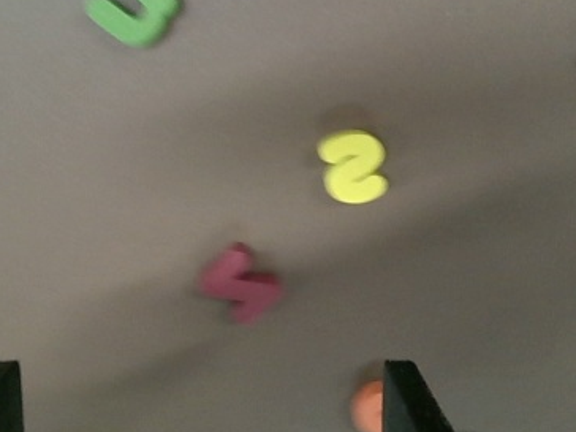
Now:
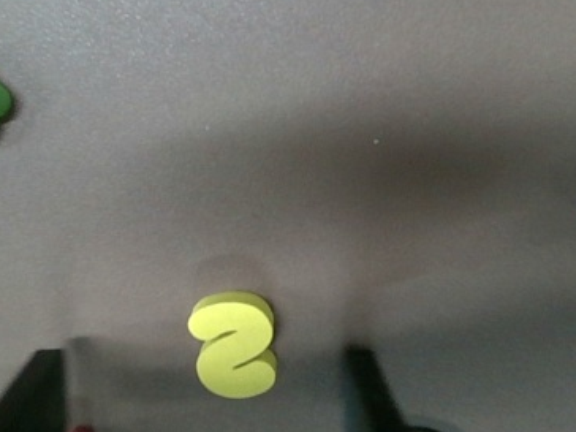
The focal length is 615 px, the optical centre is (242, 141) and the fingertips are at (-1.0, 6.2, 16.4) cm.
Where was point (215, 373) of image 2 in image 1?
[342, 186]
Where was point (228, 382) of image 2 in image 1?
[351, 191]
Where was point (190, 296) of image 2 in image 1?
[316, 135]
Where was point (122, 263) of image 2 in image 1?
[266, 117]
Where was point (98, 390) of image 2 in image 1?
[251, 213]
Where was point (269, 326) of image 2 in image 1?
[381, 149]
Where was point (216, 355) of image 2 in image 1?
[340, 174]
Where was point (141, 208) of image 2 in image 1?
[279, 75]
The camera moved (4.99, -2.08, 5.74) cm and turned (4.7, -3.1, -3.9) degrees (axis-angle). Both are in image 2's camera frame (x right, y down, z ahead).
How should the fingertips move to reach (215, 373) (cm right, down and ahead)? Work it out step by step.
In image 1: (342, 186)
Lens distortion: small
With the camera's turn undone = (342, 186) rotated by (-4.7, 3.1, 3.9) degrees = (373, 246)
Parallax in x = 373 - 215 = 158 px
Pixels from centre = 373 - 242 = 131 px
Depth = (focal length * move right - pixels from centre * move ahead) / parallax = (615 * 4.99 - 131 * 5.74) / 158 = (3068.85 - 751.94) / 158 = 2316.91 / 158 = 14.7 cm
Right of the camera = (x - centre x) * depth / focal length = (215 - 242) * 14.7 / 615 = -0.6 cm
Down from the camera = (y - centre y) * depth / focal length = (373 - 141) * 14.7 / 615 = 5.5 cm
From the fingertips = (right, down, depth) - fingertips = (-0.6, 5.5, 14.7) - (-1.0, 6.2, 16.4) = (0.4, -0.7, -1.7) cm
Between the fingers? yes
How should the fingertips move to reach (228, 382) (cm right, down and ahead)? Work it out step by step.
In image 1: (351, 191)
Lens distortion: small
With the camera's turn undone = (351, 191) rotated by (-4.7, 3.1, 3.9) degrees = (382, 252)
Parallax in x = 382 - 228 = 154 px
Pixels from centre = 382 - 242 = 140 px
Depth = (focal length * move right - pixels from centre * move ahead) / parallax = (615 * 4.99 - 140 * 5.74) / 154 = (3068.85 - 803.6) / 154 = 2265.25 / 154 = 14.7 cm
Right of the camera = (x - centre x) * depth / focal length = (228 - 242) * 14.7 / 615 = -0.3 cm
Down from the camera = (y - centre y) * depth / focal length = (382 - 141) * 14.7 / 615 = 5.8 cm
From the fingertips = (right, down, depth) - fingertips = (-0.3, 5.8, 14.7) - (-1.0, 6.2, 16.4) = (0.7, -0.4, -1.7) cm
Between the fingers? yes
